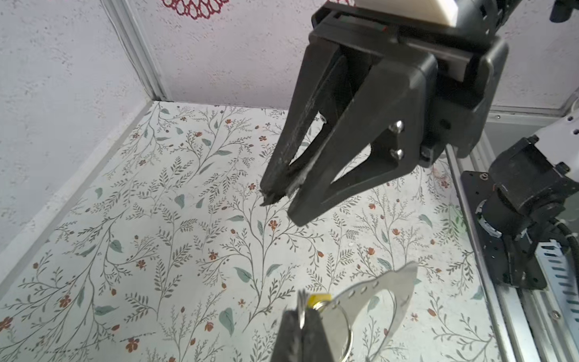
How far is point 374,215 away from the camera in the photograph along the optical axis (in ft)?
1.52

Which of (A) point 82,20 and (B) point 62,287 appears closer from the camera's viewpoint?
(B) point 62,287

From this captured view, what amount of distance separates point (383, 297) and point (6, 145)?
0.64 meters

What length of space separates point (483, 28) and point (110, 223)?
56.7cm

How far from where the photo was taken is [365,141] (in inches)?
4.65

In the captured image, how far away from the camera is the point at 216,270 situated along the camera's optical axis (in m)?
0.43

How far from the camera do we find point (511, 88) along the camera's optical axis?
1.891 feet

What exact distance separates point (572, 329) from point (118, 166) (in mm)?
788

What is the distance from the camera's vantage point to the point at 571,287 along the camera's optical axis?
371mm

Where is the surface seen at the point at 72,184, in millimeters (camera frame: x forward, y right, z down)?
(560, -434, 6)

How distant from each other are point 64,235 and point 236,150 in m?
0.33

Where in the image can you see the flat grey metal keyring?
(404, 282)

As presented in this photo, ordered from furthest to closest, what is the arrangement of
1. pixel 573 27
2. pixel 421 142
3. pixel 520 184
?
pixel 573 27 > pixel 520 184 > pixel 421 142

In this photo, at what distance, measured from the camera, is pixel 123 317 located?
395 mm

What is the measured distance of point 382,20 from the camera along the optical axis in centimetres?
12.8

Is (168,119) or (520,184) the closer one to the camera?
(520,184)

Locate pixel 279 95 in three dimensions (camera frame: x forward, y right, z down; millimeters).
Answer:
(712, -28, -215)

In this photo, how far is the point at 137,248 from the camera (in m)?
0.46
